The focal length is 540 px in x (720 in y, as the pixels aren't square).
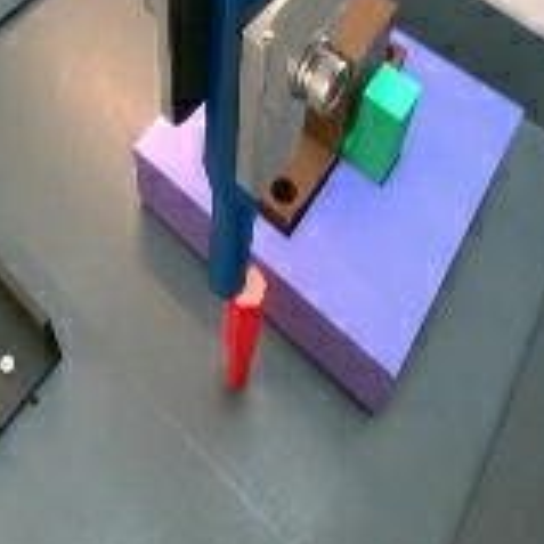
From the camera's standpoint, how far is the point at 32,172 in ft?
1.479

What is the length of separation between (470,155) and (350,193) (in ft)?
0.340

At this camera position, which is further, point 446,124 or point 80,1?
point 80,1

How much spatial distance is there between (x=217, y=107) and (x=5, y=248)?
340 millimetres

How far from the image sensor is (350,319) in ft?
1.211

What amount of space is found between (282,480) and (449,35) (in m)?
0.372

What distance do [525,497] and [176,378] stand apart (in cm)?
23.5

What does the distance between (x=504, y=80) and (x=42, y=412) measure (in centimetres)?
47.3

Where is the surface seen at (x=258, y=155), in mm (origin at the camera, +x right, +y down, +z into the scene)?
(-4, -23, 138)

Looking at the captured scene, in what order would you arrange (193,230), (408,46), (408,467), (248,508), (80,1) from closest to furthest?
(248,508), (408,467), (193,230), (408,46), (80,1)

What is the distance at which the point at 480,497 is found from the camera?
1.244 ft

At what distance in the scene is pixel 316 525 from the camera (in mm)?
367

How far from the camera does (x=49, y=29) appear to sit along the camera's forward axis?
52.5 centimetres

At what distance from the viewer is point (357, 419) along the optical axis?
400 millimetres

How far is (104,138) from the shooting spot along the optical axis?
18.72 inches

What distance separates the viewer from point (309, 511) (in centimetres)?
37.0

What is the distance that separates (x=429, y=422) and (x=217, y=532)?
164mm

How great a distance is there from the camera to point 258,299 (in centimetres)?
31.4

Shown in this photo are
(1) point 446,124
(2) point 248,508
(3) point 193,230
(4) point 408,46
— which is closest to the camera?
(2) point 248,508

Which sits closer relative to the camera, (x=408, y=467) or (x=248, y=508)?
(x=248, y=508)

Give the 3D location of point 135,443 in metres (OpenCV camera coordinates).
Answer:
(-0.097, 0.090, 0.371)

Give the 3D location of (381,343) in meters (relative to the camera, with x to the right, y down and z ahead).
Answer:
(0.070, 0.035, 0.365)

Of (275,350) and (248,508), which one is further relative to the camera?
(275,350)
